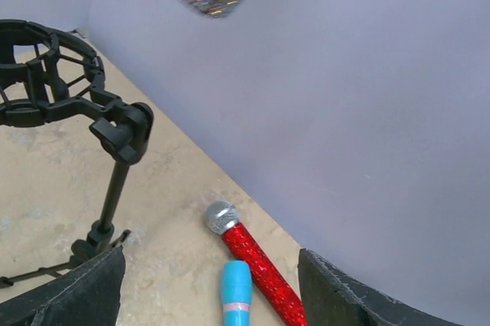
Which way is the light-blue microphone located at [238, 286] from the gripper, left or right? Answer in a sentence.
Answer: Compared with the jaws, the light-blue microphone located at [238, 286] is off to the right.
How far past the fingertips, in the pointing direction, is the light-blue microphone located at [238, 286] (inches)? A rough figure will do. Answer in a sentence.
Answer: For the fingertips to be even with the light-blue microphone located at [238, 286], the arm must advance 6 in.
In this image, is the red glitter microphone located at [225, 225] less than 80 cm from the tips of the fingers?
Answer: yes
